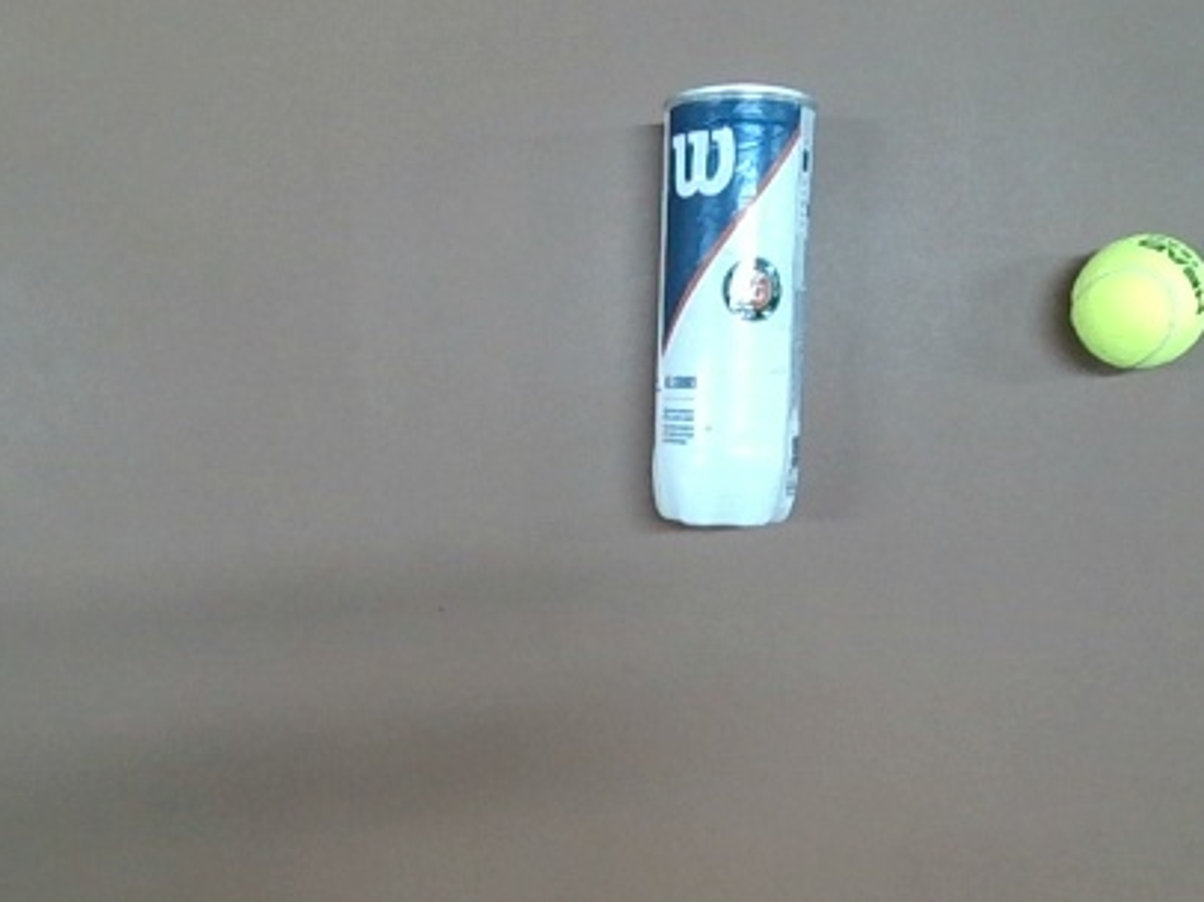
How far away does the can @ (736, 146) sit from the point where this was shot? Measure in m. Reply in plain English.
In this image, the depth of the can @ (736, 146) is roughly 0.543 meters.
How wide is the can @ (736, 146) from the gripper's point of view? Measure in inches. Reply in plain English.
The width across the can @ (736, 146) works out to 2.8 inches.
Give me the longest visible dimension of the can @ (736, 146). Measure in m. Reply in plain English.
The length of the can @ (736, 146) is about 0.209 meters.
